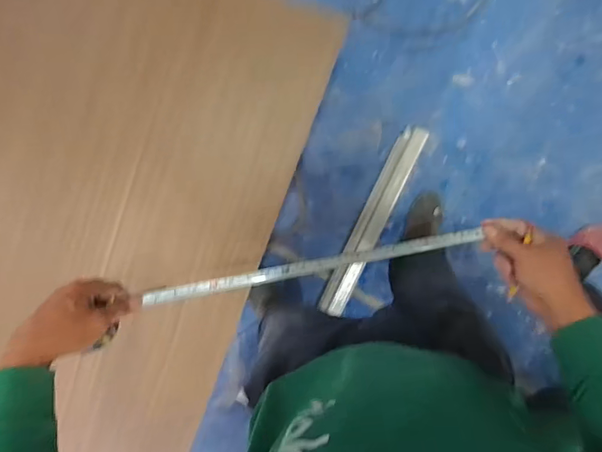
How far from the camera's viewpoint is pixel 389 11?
1342mm

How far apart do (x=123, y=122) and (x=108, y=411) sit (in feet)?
2.11

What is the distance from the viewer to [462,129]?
134.5cm

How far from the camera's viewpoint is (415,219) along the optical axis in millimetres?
1408

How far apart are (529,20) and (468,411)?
4.446 feet

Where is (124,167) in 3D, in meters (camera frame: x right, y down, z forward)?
(-0.362, -0.121, 0.854)

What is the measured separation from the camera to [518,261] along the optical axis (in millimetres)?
543

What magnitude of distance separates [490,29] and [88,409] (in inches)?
60.55

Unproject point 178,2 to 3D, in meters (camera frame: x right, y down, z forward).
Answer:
(-0.236, -0.432, 0.804)

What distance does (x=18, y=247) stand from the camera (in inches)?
35.64

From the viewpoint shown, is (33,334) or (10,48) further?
(10,48)

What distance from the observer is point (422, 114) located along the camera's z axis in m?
1.36

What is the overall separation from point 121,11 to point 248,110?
12.61 inches

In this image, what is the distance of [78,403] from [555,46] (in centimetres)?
164.4

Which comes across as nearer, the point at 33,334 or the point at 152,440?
the point at 33,334

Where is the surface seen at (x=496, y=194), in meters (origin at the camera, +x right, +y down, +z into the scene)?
(0.647, -0.104, 1.376)

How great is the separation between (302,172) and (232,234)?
2.040ft

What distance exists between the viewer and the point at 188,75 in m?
0.83

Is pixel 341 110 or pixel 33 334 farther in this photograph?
pixel 341 110

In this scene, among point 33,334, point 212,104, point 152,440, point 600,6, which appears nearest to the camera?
point 33,334

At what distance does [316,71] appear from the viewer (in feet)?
2.59

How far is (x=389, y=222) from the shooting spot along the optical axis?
4.686 ft

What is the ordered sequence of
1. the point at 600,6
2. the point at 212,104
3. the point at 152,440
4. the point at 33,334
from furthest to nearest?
the point at 600,6 > the point at 152,440 > the point at 212,104 > the point at 33,334
